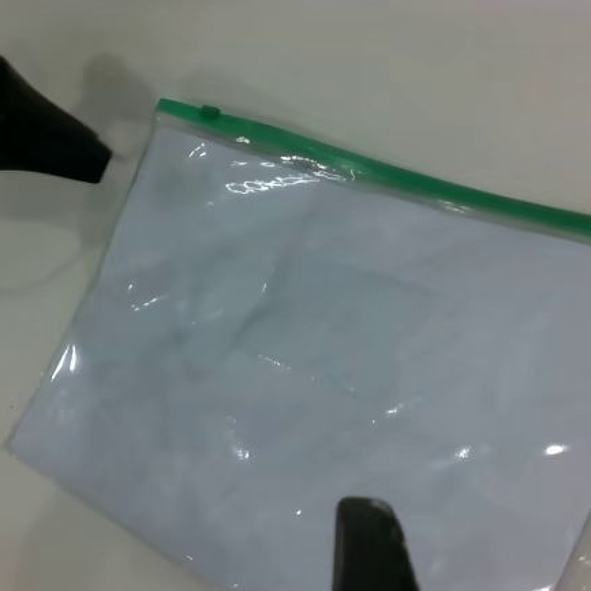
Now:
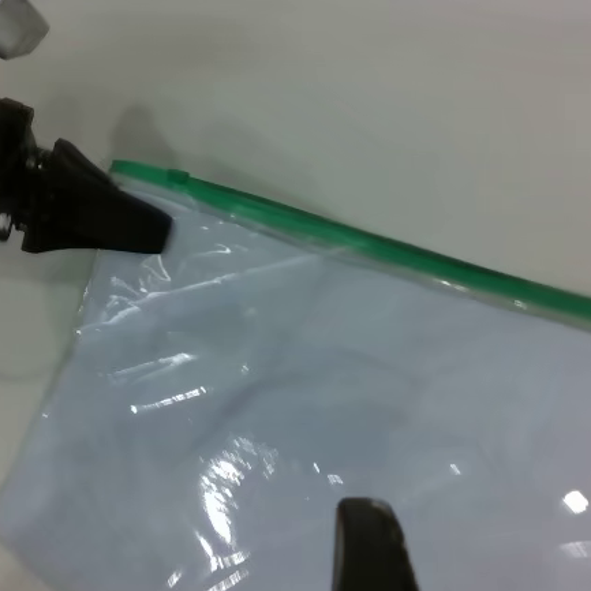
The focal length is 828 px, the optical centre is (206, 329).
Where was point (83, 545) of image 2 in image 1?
[107, 455]
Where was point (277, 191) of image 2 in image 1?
[282, 123]
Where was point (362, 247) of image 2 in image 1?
[366, 169]
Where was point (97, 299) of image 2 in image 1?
[111, 230]
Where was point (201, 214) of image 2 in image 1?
[210, 145]
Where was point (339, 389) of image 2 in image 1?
[347, 299]
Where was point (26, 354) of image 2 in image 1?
[41, 286]
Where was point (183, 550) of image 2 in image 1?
[204, 452]
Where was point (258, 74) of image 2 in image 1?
[260, 14]
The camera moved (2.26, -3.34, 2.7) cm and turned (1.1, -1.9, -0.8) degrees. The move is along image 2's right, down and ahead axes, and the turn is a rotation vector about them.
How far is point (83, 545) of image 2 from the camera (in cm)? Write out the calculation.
In image 1: (107, 455)
Lens distortion: small
Without the rotation = (107, 455) rotated by (-1.1, 1.9, 0.8) degrees = (133, 470)
Disparity in y = 470 − 545 = -75 px
Pixels from centre = 470 − 329 = 141 px
Depth = (focal length × move down − pixels from centre × move ahead) ÷ disparity = (828 × (-3.34) − 141 × 2.7) ÷ (-75) = (-2765.52 − 380.7) ÷ (-75) = -3146.22 ÷ (-75) = 41.9 cm
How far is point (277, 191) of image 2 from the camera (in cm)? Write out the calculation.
In image 1: (282, 123)
Lens distortion: small
Without the rotation = (282, 123) rotated by (-1.1, 1.9, 0.8) degrees = (312, 140)
Disparity in y = 140 − 191 = -51 px
Pixels from centre = 140 − 329 = -189 px
Depth = (focal length × move down − pixels from centre × move ahead) ÷ disparity = (828 × (-3.34) − (-189) × 2.7) ÷ (-51) = (-2765.52 − (-510.3)) ÷ (-51) = -2255.22 ÷ (-51) = 44.2 cm
